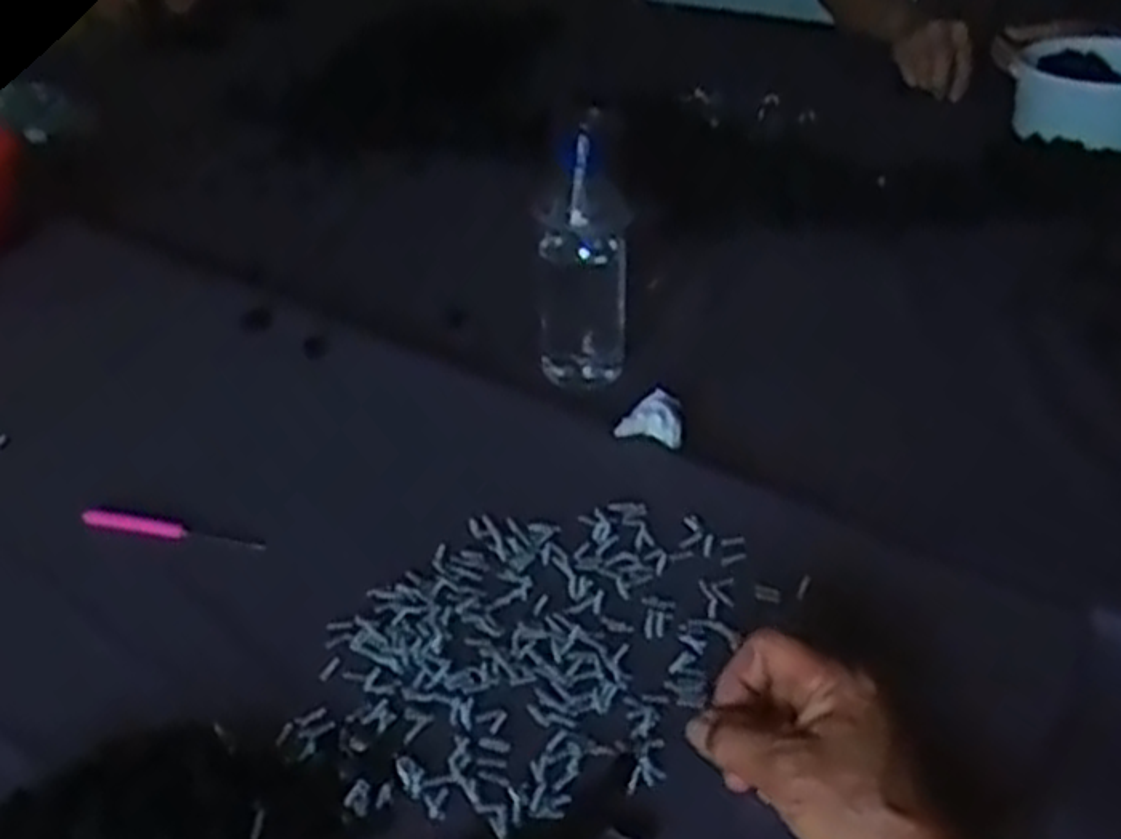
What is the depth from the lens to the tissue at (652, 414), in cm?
75.2
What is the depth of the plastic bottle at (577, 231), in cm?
80.4
